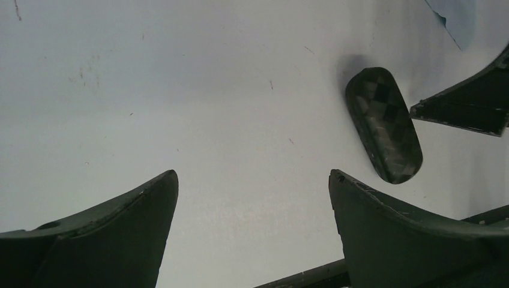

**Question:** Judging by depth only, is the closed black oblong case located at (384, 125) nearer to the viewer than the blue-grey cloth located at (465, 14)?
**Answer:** yes

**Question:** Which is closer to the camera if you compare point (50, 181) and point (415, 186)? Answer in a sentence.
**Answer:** That's point (50, 181).

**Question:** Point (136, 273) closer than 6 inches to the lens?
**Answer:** yes

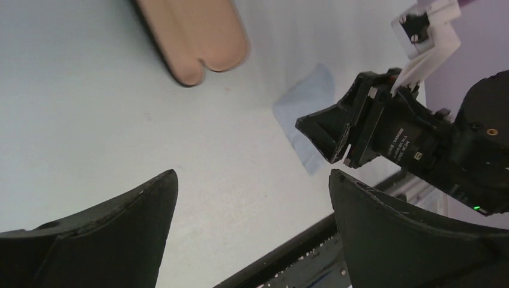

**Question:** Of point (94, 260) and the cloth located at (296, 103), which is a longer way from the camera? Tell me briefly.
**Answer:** the cloth located at (296, 103)

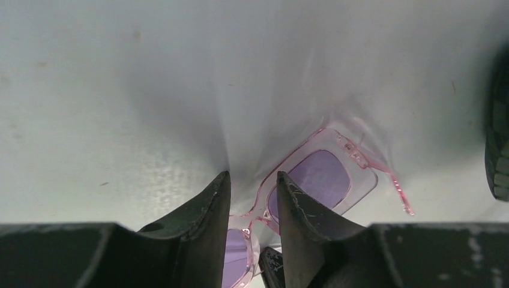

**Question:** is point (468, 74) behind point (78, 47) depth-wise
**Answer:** yes

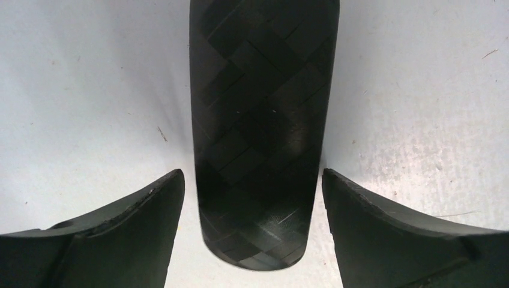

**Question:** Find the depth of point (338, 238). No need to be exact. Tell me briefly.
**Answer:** 5 inches from the camera.

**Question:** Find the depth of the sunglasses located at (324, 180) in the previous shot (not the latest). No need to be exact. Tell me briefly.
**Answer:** 7 inches from the camera.

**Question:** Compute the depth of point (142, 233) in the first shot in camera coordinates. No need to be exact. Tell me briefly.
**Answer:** About 4 inches from the camera.

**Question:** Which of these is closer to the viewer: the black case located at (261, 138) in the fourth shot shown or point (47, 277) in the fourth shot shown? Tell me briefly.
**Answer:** Point (47, 277) in the fourth shot shown, it seems.

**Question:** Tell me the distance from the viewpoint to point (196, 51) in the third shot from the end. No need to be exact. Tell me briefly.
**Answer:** Maybe 12 inches.

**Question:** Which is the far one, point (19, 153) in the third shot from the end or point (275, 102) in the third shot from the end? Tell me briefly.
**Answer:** Point (275, 102) in the third shot from the end.

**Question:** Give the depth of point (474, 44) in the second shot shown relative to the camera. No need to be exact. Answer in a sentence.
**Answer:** That's 22 inches.

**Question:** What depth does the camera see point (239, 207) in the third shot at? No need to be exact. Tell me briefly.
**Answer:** Roughly 7 inches.

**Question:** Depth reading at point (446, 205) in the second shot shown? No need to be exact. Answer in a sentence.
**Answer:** It's roughly 28 inches from the lens.

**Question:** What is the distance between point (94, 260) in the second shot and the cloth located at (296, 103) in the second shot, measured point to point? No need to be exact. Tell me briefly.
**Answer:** Close to 14 inches.

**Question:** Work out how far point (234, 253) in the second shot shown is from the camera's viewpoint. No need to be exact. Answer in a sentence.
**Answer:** It's about 14 inches away.

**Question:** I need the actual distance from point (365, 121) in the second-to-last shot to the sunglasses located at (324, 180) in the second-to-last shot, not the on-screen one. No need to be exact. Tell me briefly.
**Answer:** About 2 inches apart.

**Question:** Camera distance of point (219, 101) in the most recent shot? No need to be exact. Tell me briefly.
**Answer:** Close to 4 inches.

